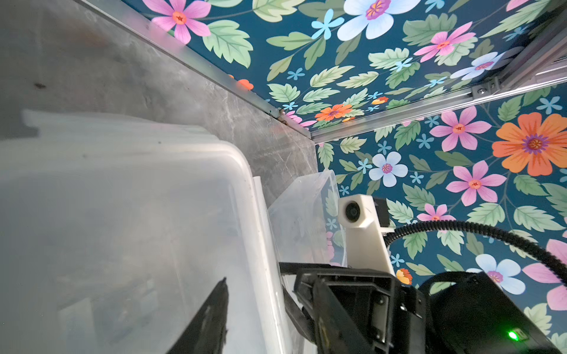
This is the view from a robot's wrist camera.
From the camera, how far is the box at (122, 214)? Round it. 12 centimeters, roughly.
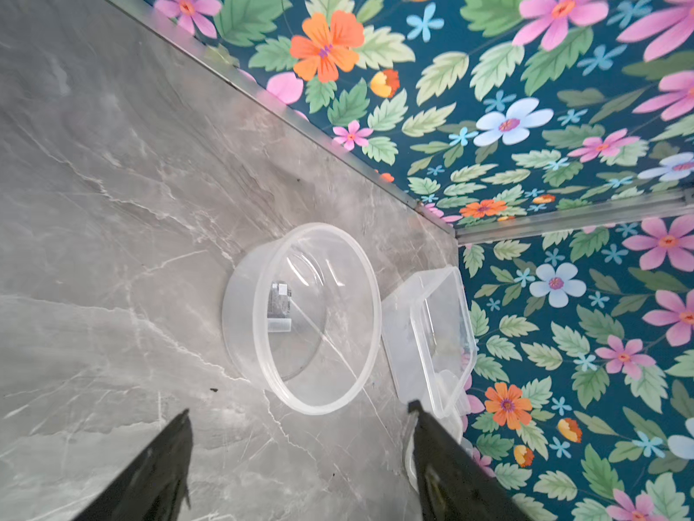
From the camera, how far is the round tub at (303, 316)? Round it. 34 centimeters, roughly.
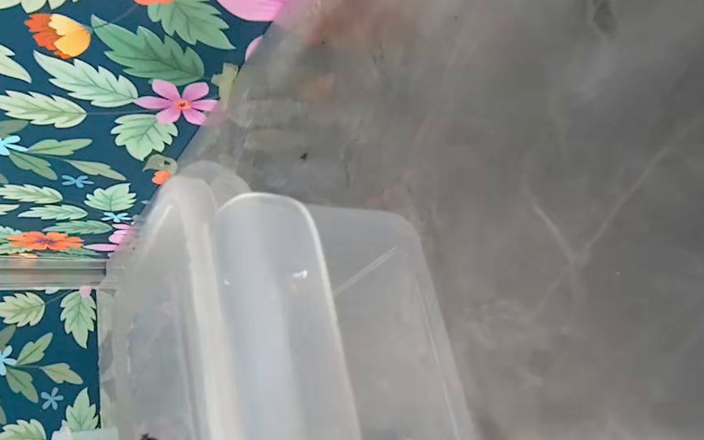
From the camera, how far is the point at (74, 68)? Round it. 34 centimeters, roughly.
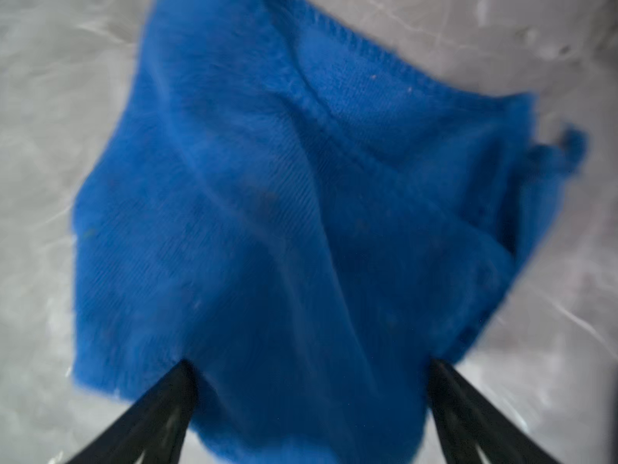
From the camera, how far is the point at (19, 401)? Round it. 12 centimeters, roughly.
